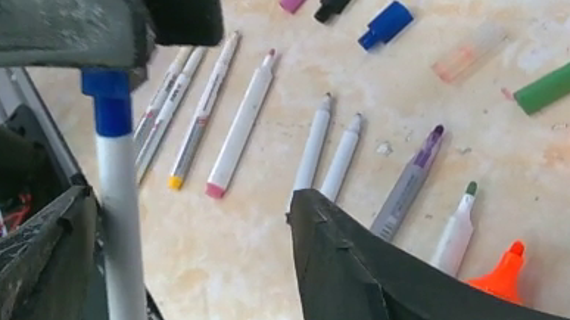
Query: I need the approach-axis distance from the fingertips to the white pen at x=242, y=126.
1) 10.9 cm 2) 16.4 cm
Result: 2) 16.4 cm
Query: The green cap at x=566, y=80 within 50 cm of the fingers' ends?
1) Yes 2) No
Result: 1) Yes
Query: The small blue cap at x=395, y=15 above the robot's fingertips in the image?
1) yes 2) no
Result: 1) yes
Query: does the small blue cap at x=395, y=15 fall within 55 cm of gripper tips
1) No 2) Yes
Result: 2) Yes
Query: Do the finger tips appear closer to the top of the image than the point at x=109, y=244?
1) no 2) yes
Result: 2) yes
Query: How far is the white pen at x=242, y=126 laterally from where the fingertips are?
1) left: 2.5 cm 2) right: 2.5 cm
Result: 2) right: 2.5 cm
